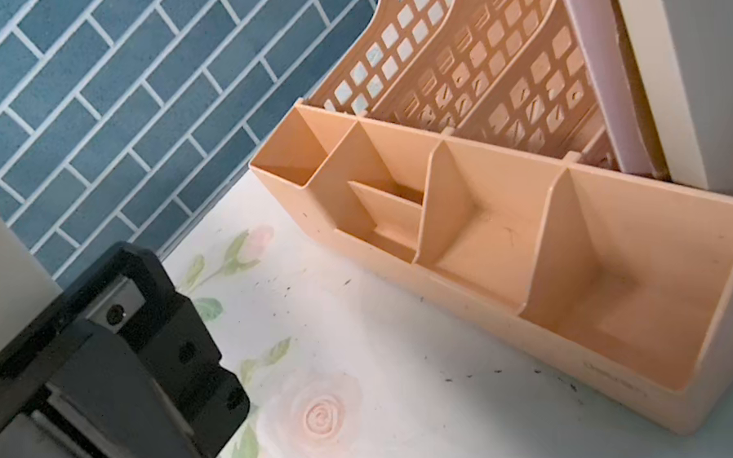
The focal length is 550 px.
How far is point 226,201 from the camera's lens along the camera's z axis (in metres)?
0.635

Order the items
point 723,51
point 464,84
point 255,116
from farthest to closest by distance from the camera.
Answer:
point 255,116 > point 464,84 > point 723,51

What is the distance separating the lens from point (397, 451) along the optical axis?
350mm

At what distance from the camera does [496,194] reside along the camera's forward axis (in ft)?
1.184

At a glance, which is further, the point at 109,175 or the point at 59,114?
the point at 109,175

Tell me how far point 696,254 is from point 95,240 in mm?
602

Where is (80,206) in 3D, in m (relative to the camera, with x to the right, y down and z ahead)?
(-0.345, -0.027, 0.621)

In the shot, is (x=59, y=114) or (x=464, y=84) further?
(x=59, y=114)

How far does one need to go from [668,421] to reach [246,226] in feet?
1.340

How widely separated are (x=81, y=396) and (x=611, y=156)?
29.0cm

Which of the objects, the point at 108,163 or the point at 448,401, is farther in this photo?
the point at 108,163

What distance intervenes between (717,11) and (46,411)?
0.252m

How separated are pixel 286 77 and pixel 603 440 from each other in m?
0.546

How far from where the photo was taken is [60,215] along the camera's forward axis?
61.1 cm

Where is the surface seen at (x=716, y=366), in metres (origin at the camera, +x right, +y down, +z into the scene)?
(0.148, 0.059, 0.272)

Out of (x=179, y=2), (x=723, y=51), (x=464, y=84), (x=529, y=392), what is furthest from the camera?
(x=179, y=2)

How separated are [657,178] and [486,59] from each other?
22.4 cm

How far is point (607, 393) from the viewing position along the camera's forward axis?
31.7 cm

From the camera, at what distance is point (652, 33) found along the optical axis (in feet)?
0.762

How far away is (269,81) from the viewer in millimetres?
709

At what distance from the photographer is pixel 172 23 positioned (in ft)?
2.023

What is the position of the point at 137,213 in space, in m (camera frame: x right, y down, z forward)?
(-0.290, -0.019, 0.663)

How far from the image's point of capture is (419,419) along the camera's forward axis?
359 millimetres
